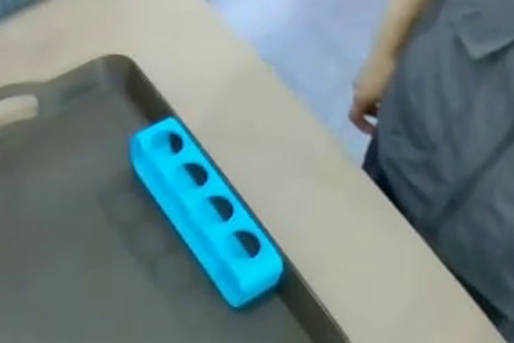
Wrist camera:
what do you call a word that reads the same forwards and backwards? a palindrome
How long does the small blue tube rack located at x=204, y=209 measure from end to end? ~174 millimetres
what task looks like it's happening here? probably handling a rack on a tray
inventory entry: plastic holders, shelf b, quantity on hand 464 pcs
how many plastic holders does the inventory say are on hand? the inventory lists 464 pcs on hand.
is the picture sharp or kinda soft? it's a bit soft and blurry, without much fine detail.
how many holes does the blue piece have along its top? four holes
